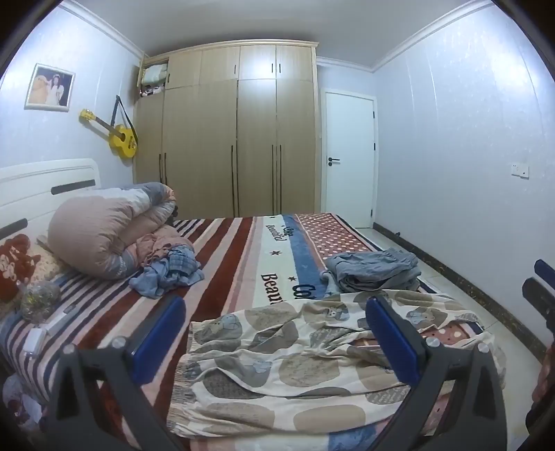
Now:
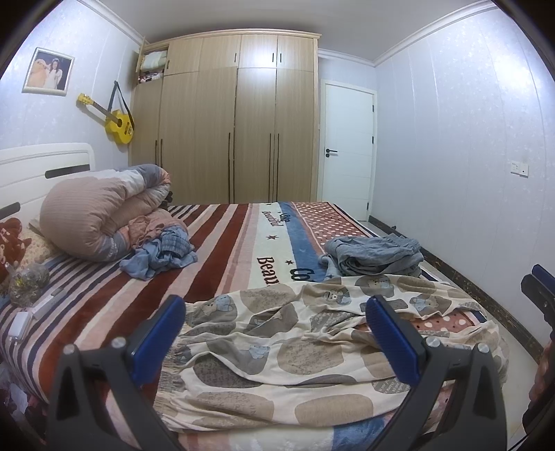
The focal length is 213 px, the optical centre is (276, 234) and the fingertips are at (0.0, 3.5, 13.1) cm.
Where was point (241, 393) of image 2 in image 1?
[246, 404]
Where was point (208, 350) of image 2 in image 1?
[216, 366]
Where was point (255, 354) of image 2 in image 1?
[258, 369]
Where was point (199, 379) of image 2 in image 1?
[208, 392]
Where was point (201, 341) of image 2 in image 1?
[209, 358]
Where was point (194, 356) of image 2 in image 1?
[203, 371]
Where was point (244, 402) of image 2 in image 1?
[248, 411]
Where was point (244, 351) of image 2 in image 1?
[248, 366]
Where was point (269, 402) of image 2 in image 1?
[270, 412]
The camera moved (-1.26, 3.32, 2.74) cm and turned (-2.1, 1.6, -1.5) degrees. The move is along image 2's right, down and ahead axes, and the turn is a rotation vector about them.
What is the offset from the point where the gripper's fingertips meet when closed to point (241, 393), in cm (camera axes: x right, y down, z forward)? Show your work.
Same point in image 1: (246, 404)
Lens distortion: too large to triangulate
Depth: about 24.2 cm
Right of the camera: about -5.0 cm
Down from the camera: about 22.9 cm
Offset = (right, down, depth) - fingertips = (-5.0, 22.9, 24.2) - (0.0, 3.5, 13.1) = (-5.0, 19.4, 11.1) cm
Between the fingers? no
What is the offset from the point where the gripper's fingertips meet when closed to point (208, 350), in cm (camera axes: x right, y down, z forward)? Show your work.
Same point in image 1: (216, 366)
Lens distortion: too large to triangulate
Depth: about 28.8 cm
Right of the camera: about -10.6 cm
Down from the camera: about 18.2 cm
Offset = (right, down, depth) - fingertips = (-10.6, 18.2, 28.8) - (0.0, 3.5, 13.1) = (-10.6, 14.7, 15.7) cm
Between the fingers? no
